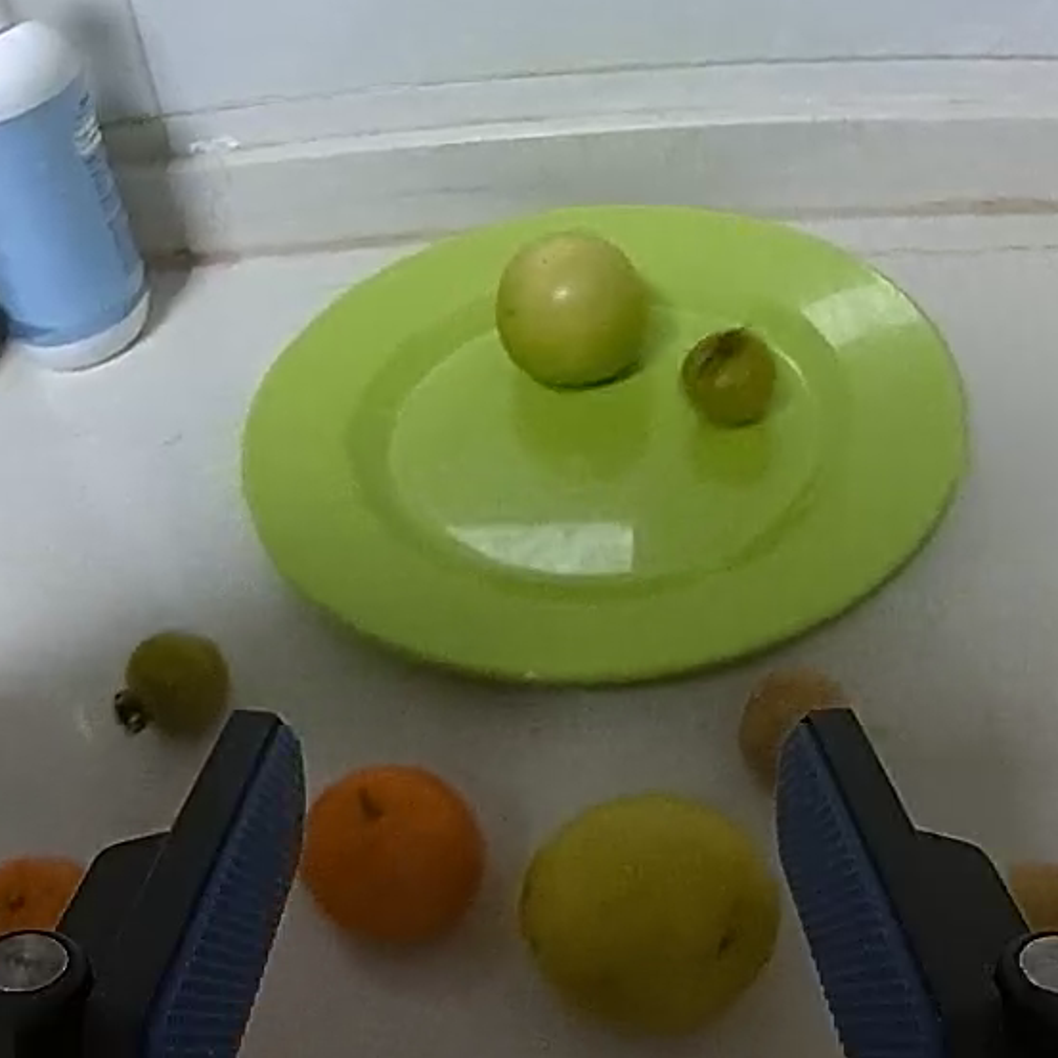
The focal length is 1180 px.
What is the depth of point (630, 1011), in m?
0.206
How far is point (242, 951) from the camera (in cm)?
8.7
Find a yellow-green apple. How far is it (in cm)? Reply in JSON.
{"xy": [649, 911], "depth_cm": 20.5}
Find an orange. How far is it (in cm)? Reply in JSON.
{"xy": [391, 850], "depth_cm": 23.3}
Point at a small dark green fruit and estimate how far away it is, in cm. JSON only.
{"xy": [729, 375], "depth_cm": 35.8}
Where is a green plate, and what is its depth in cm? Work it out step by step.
Pixel: (333, 519)
Edges: (241, 460), (970, 431)
Apparent span = √((970 − 241)² + (460 − 431)²) = 730 px
Actual span ≈ 22.1 cm
Depth = focal length × actual span / apparent span = 1180 × 22.1 / 730 = 35.7 cm
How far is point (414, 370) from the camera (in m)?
0.403
